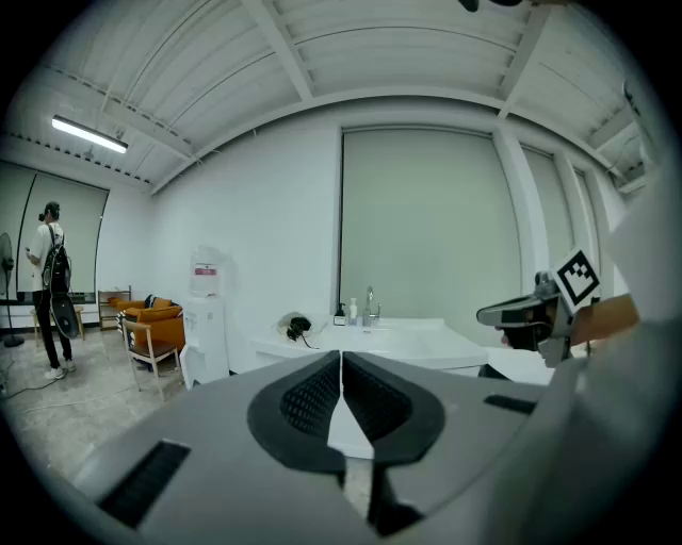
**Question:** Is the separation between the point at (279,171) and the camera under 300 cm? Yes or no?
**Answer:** Yes

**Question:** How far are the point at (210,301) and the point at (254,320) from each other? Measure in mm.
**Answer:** Around 466 mm.

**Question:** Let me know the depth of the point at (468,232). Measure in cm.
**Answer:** The depth is 106.8 cm.

